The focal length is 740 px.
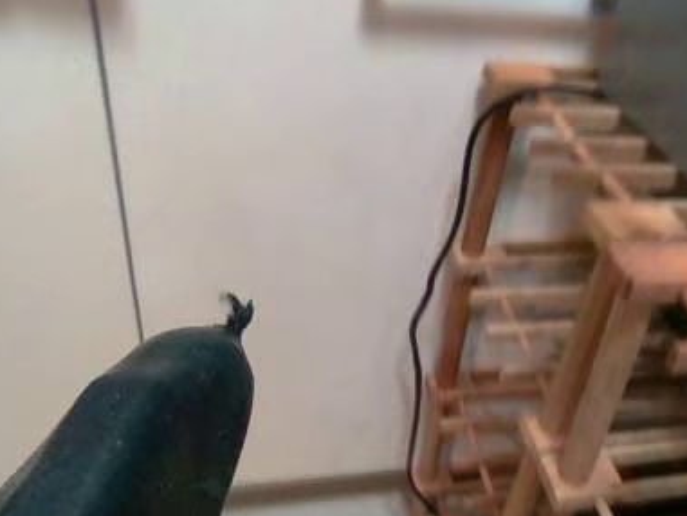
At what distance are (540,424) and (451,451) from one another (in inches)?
14.21

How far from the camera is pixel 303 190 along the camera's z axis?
62.5cm

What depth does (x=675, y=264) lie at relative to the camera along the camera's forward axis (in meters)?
0.358

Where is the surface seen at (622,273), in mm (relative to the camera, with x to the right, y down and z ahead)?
(150, 9, 383)

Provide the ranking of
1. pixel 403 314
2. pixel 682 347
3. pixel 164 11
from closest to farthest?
1. pixel 682 347
2. pixel 164 11
3. pixel 403 314

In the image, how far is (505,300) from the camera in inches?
26.67

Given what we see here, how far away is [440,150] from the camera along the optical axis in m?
0.616

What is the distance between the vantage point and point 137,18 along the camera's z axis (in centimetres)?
52.2

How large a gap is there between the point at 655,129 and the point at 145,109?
369 millimetres

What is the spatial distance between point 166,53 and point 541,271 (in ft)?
1.273

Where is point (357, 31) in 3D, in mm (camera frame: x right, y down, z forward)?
(11, -164, 542)

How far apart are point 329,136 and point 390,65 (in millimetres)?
76

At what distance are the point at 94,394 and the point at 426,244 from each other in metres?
0.611

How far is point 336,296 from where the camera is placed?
70.6 cm

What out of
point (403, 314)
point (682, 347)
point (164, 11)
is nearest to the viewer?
point (682, 347)

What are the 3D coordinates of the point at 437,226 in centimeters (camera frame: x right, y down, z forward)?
(8.5, -2.8, 66.7)

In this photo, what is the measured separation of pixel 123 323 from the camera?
2.278ft

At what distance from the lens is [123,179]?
0.600 meters

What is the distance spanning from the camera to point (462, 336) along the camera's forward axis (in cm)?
73.2

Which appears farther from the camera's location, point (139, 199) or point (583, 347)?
point (139, 199)

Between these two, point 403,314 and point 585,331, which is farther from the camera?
point 403,314
